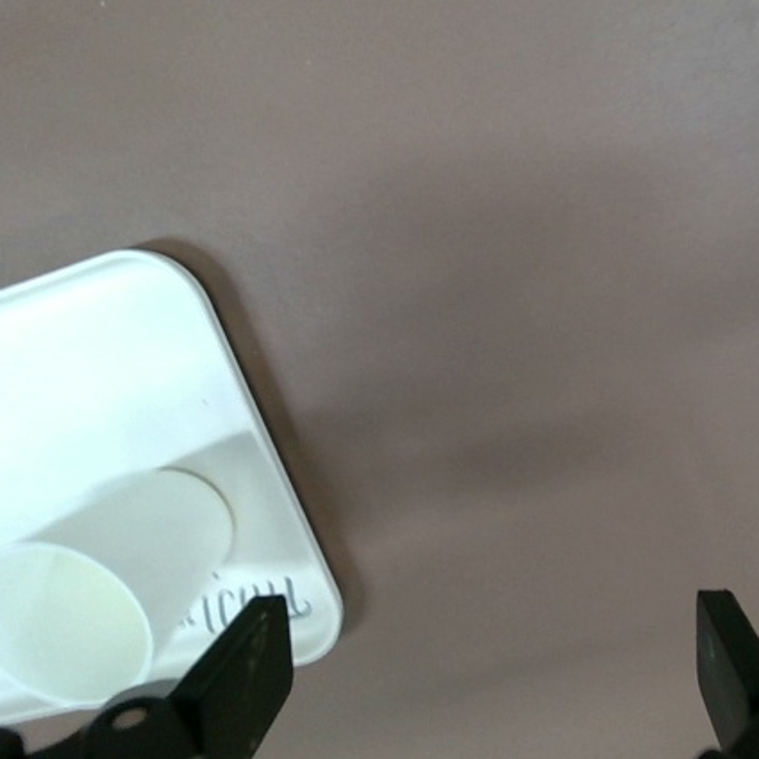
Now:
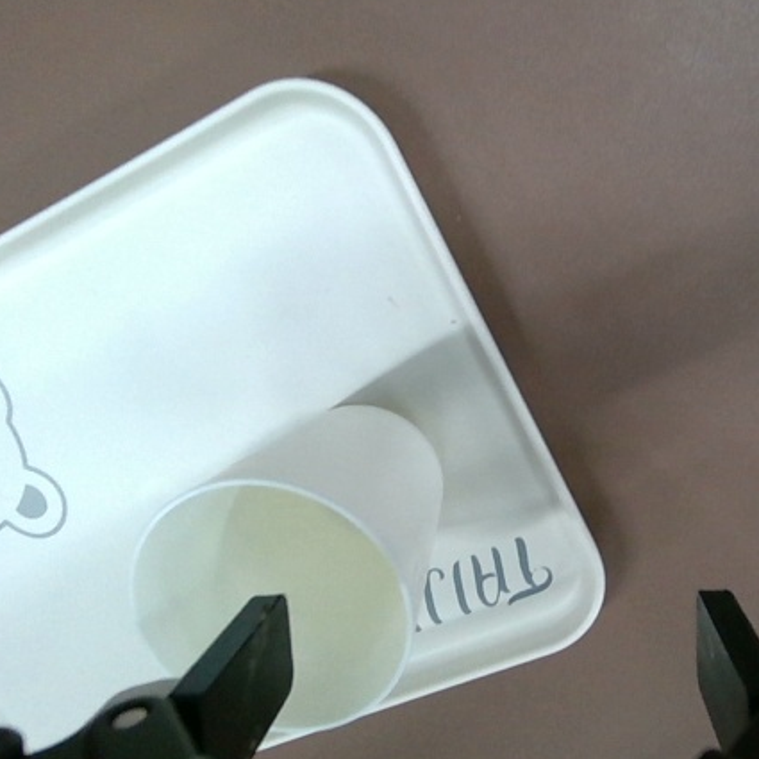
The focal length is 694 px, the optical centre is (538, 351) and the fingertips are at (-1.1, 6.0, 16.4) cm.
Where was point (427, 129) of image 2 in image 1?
[237, 289]
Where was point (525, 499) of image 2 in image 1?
[293, 551]
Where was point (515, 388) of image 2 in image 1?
[285, 478]
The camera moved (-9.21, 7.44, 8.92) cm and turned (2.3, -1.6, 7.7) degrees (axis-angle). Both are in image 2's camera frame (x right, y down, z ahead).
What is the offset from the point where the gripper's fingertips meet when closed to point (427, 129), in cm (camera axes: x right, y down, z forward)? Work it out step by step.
Same point in image 1: (237, 289)
Lens distortion: small
With the camera's turn undone = (237, 289) rotated by (-2.3, 1.6, -7.7) degrees = (257, 356)
Parallax in y = 356 − 129 = 227 px
Pixels from centre = 356 − 351 = 5 px
Depth = (focal length × move down − pixels from centre × move ahead) ÷ parallax = (694 × 7.44 − 5 × 8.92) ÷ 227 = (5163.36 − 44.6) ÷ 227 = 5118.76 ÷ 227 = 22.5 cm
Right of the camera = (x − centre x) × depth ÷ focal length = (427 − 538) × 22.5 ÷ 694 = -3.6 cm
Down from the camera = (y − centre y) × depth ÷ focal length = (129 − 351) × 22.5 ÷ 694 = -7.2 cm
Offset = (right, down, depth) − fingertips = (-3.6, -7.2, 22.5) − (-1.1, 6.0, 16.4) = (-2.5, -13.2, 6.1) cm
Between the fingers? no
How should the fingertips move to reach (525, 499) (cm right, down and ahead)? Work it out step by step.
Same point in image 1: (293, 551)
Lens distortion: small
With the camera's turn undone = (293, 551) rotated by (-2.3, 1.6, -7.7) degrees = (342, 610)
Parallax in x = 342 − 525 = -183 px
Pixels from centre = 342 − 538 = -196 px
Depth = (focal length × move right − pixels from centre × move ahead) ÷ parallax = (694 × (-9.21) − (-196) × 8.92) ÷ (-183) = (-6391.74 − (-1748.32)) ÷ (-183) = -4643.42 ÷ (-183) = 25.4 cm
Right of the camera = (x − centre x) × depth ÷ focal length = (525 − 538) × 25.4 ÷ 694 = -0.5 cm
Down from the camera = (y − centre y) × depth ÷ focal length = (499 − 351) × 25.4 ÷ 694 = 5.4 cm
Offset = (right, down, depth) − fingertips = (-0.5, 5.4, 25.4) − (-1.1, 6.0, 16.4) = (0.6, -0.6, 9.0) cm
Between the fingers? no
